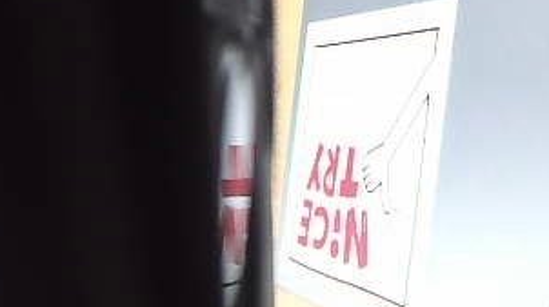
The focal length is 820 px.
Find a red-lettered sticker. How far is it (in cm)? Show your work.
Pixel: (368, 149)
Edge pixels: (350, 283), (383, 9)
Size in the image = sqrt((383 - 350)^2 + (283 - 9)^2) = 276 px
Physical size: about 8.4 cm
Depth = focal length * physical size / size in the image = 820 * 8.4 / 276 = 25.0 cm
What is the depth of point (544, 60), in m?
0.185
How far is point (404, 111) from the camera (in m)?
0.234
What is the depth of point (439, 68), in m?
0.222
